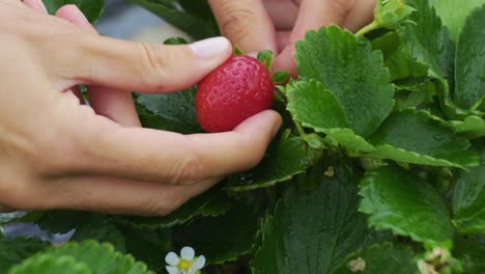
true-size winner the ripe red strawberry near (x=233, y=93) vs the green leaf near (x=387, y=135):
the green leaf
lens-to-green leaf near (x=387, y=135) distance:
428 millimetres
